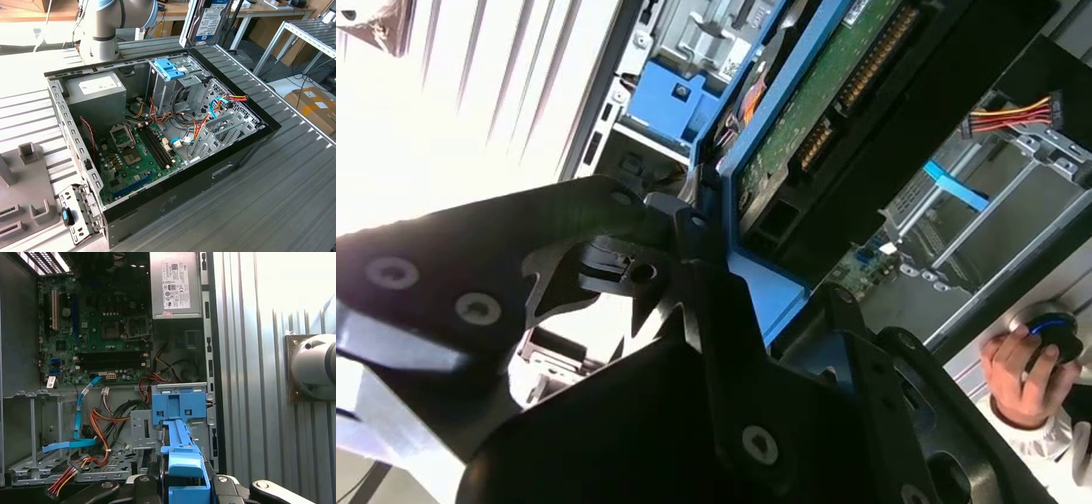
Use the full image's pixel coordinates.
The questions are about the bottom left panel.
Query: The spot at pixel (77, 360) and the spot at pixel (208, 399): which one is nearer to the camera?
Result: the spot at pixel (208, 399)
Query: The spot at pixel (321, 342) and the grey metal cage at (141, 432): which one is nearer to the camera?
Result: the grey metal cage at (141, 432)
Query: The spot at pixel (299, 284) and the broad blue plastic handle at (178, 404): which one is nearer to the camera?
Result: the broad blue plastic handle at (178, 404)
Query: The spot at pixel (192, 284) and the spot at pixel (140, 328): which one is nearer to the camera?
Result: the spot at pixel (192, 284)
